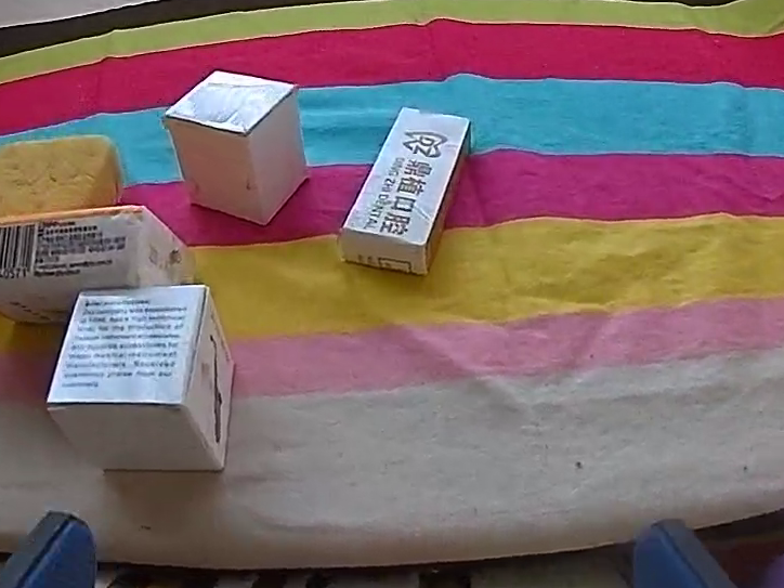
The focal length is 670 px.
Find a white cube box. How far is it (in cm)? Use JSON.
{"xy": [233, 129], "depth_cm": 22.0}
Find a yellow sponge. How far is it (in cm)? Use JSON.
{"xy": [70, 172], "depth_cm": 23.7}
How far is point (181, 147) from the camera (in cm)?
24.0
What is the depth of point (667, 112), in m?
0.293
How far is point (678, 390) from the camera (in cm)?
19.7
